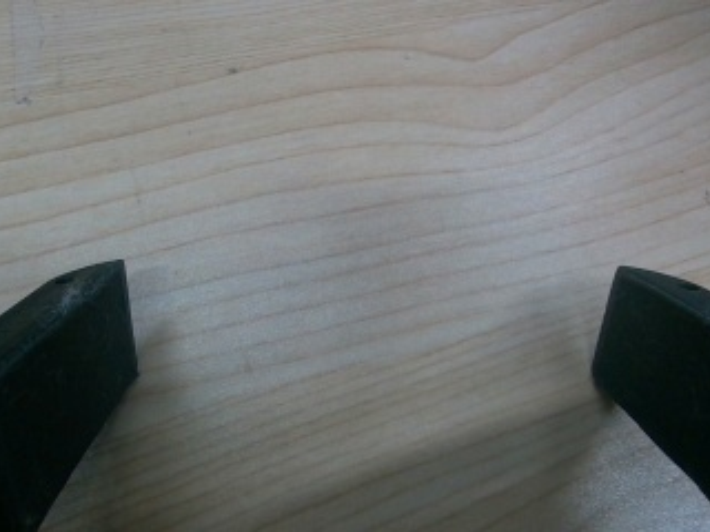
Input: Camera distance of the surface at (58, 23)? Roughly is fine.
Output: about 13 cm
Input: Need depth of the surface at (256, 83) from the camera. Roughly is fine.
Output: about 13 cm
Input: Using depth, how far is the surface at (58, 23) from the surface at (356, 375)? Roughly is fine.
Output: about 13 cm
